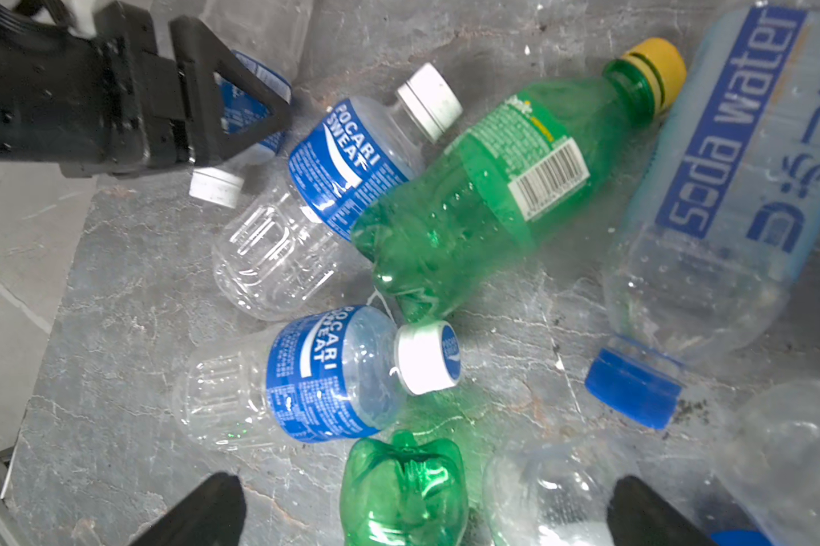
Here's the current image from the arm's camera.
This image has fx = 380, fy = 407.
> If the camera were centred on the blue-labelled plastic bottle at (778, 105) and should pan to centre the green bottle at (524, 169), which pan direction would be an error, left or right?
right
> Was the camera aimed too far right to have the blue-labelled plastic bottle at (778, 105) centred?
no
